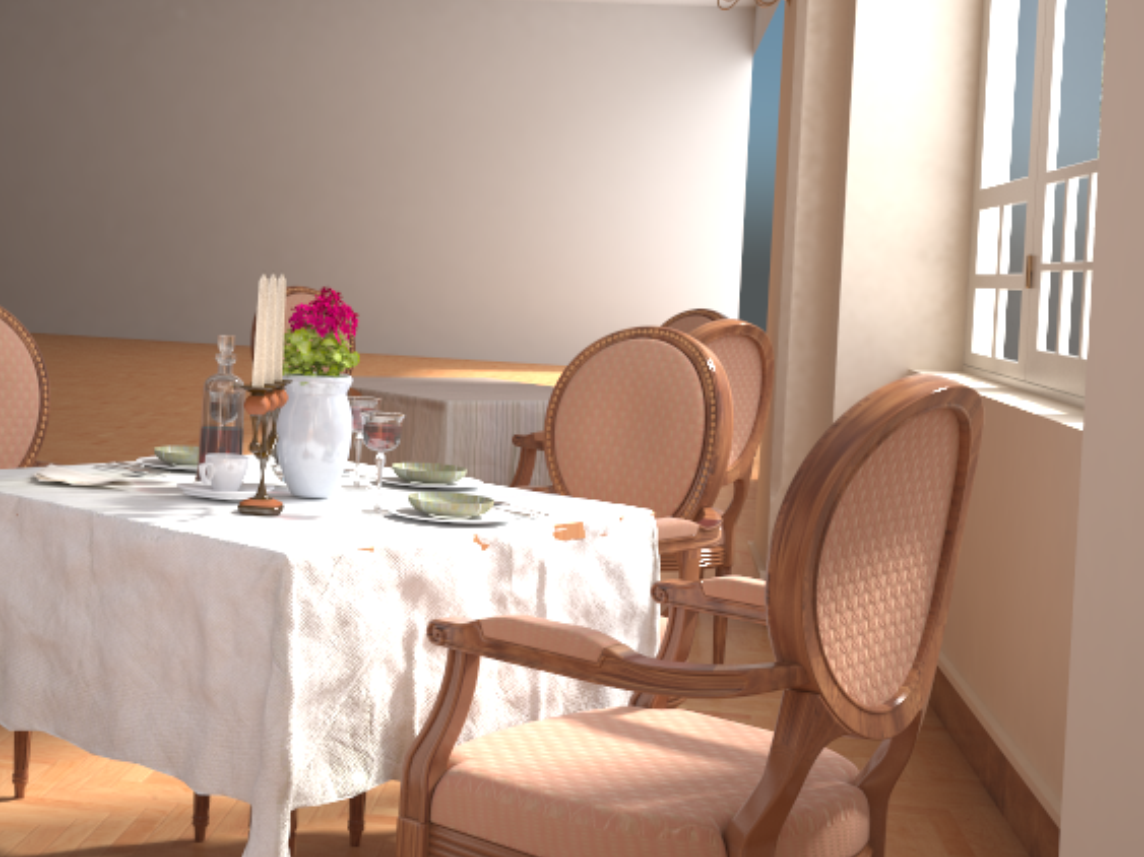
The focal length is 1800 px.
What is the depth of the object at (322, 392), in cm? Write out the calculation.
Opposite edges: (326, 287), (309, 498)
True span ≈ 30.5 cm
Span in pixels = sqrt((326 - 309)^2 + (498 - 287)^2) = 212 px
Depth = focal length * true span / span in pixels = 1800 * 30.5 / 212 = 259.0 cm
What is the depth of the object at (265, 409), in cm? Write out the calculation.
Opposite edges: (270, 274), (259, 515)
True span ≈ 32.2 cm
Span in pixels = sqrt((270 - 259)^2 + (515 - 274)^2) = 241 px
Depth = focal length * true span / span in pixels = 1800 * 32.2 / 241 = 240.5 cm
